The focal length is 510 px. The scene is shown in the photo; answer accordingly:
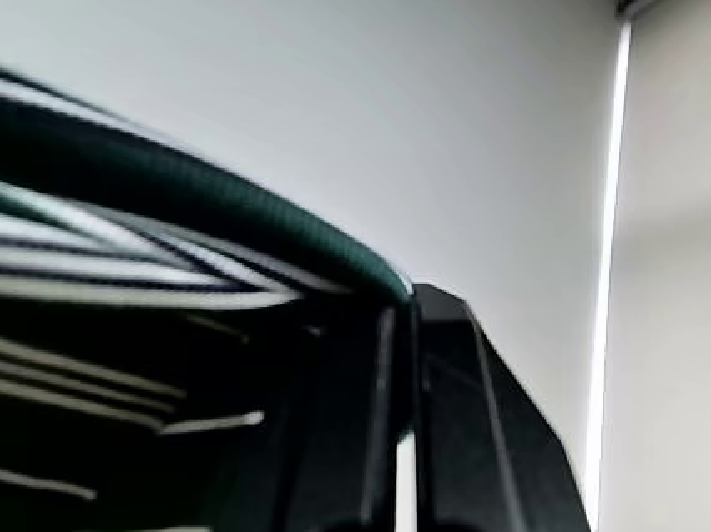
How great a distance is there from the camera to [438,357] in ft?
0.233

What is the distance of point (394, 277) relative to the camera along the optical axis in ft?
0.275

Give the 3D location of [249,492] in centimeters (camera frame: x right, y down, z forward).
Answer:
(-1.2, 2.7, 6.0)

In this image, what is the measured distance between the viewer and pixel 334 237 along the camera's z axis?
0.271 ft

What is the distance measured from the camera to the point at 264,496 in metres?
0.060

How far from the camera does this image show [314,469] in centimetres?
6.1

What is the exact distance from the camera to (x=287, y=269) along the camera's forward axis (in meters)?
0.083

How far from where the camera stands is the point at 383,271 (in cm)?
8.3

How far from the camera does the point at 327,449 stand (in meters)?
0.063

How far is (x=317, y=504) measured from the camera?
5.8 cm
